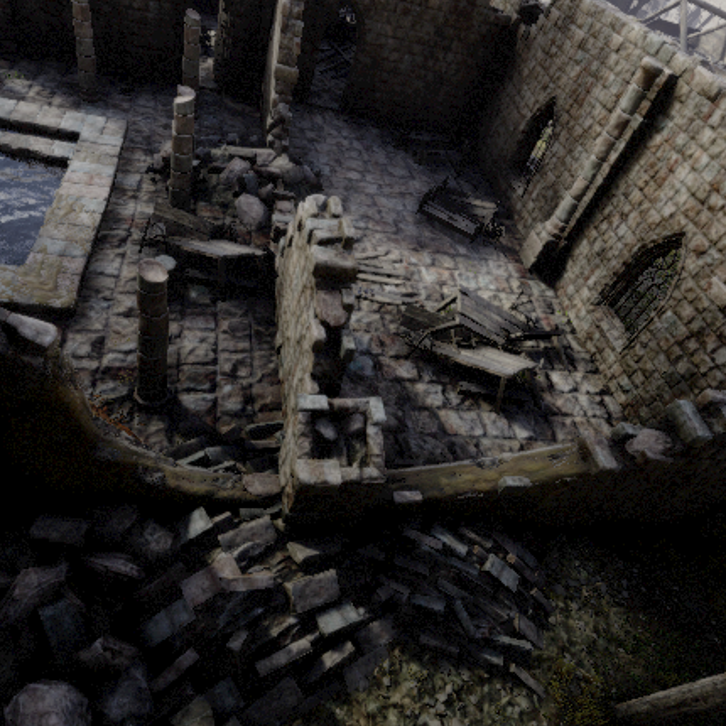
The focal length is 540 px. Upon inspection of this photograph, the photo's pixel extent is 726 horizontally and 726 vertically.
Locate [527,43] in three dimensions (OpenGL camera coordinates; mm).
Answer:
(6279, 12262, -21835)

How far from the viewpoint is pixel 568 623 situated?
10294 mm

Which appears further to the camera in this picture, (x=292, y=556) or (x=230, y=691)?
(x=292, y=556)

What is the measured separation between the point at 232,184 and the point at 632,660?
52.5ft

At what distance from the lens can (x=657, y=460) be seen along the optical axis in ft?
33.0

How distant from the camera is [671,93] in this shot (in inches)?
587

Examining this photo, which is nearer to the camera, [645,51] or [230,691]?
[230,691]

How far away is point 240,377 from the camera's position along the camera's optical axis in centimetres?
1225

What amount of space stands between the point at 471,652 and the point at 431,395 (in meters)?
6.11

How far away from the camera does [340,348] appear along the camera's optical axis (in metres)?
9.41

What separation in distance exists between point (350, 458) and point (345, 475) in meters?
0.41

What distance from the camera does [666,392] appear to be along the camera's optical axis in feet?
46.1

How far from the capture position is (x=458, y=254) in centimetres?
1866

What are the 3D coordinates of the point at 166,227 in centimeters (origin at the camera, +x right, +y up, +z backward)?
(-556, 378, -1512)

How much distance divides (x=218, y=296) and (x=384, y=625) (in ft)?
29.4

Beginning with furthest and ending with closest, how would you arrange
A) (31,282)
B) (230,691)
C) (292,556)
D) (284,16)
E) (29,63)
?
1. (29,63)
2. (284,16)
3. (31,282)
4. (292,556)
5. (230,691)

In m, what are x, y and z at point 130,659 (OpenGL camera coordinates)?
(-3.23, -4.13, -7.16)

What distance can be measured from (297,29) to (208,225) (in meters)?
7.20

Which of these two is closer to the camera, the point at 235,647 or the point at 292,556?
the point at 235,647

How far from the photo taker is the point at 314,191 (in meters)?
19.1

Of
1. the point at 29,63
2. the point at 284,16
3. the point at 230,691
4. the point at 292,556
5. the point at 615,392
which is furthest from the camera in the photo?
the point at 29,63

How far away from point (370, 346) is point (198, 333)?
4.38m

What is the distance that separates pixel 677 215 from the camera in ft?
47.1
